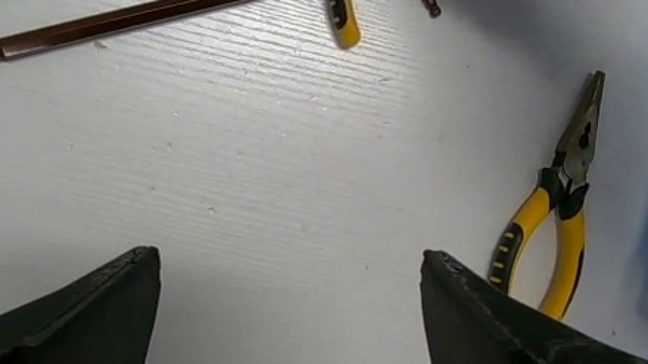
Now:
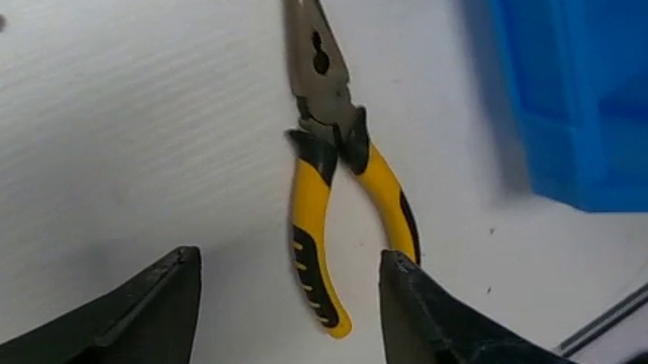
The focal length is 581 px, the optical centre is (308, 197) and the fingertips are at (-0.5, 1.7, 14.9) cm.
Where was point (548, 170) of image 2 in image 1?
out of view
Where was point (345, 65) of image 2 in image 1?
[593, 154]
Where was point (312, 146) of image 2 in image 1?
[554, 182]
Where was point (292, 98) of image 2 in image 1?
[553, 153]
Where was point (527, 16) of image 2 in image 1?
out of view
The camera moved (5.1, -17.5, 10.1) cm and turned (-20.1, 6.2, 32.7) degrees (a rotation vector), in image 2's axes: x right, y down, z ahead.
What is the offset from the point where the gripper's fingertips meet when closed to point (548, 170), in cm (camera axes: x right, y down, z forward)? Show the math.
In image 1: out of view, so can't triangulate
Estimated depth ~ 25.4 cm
Right of the camera = (x - centre x) * depth / focal length = (548 - 308) * 25.4 / 581 = 10.5 cm
Down from the camera = (y - centre y) * depth / focal length = (170 - 197) * 25.4 / 581 = -1.2 cm
From the fingertips = (right, down, depth) - fingertips = (10.5, -1.2, 25.4) - (-0.5, 1.7, 14.9) = (11.0, -2.9, 10.5) cm
Would closing now pinch that exact spot? no
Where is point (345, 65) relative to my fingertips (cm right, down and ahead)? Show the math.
In image 1: (593, 154)
Lens distortion: small
Without the rotation = (593, 154) rotated by (20.1, -6.2, -32.7) degrees = (421, -199)
Disparity in y = -199 - 65 = -264 px
Pixels from centre = -199 - 197 = -396 px
Depth = (focal length * move down - pixels from centre * move ahead) / disparity = (581 * (-17.5) - (-396) * 10.1) / (-264) = (-10167.5 - (-3999.6)) / (-264) = -6167.9 / (-264) = 23.4 cm
Right of the camera = (x - centre x) * depth / focal length = (345 - 308) * 23.4 / 581 = 1.5 cm
Down from the camera = (y - centre y) * depth / focal length = (65 - 197) * 23.4 / 581 = -5.3 cm
From the fingertips = (right, down, depth) - fingertips = (1.5, -5.3, 23.4) - (-0.5, 1.7, 14.9) = (2.0, -7.0, 8.5) cm
Would closing now pinch that exact spot? no
